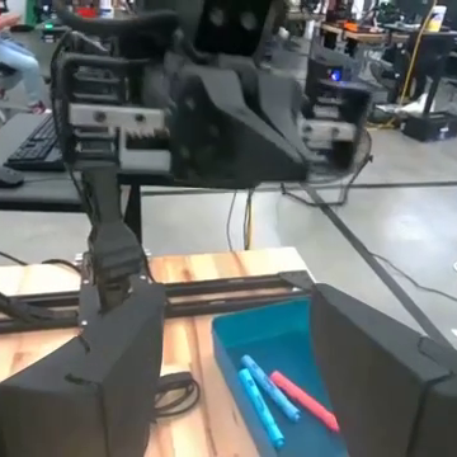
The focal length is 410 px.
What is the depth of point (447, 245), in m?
2.629
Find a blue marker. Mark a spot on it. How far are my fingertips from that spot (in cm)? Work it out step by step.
Where the fingertips would meet: pixel (239, 301), depth ≈ 10.9 cm
Blue marker: pixel (262, 380), depth ≈ 61.8 cm
Forward = object depth − fingertip depth = 61.8 − 10.9 = 50.9 cm
Right of the fingertips ≈ 8.4 cm
Down from the fingertips ≈ 20.6 cm
Straight-line distance = √(forward² + right² + down²) = √(50.9² + 8.4² + 20.6²) = 55.5 cm
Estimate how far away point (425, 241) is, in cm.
266.2
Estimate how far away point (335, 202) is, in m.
3.054
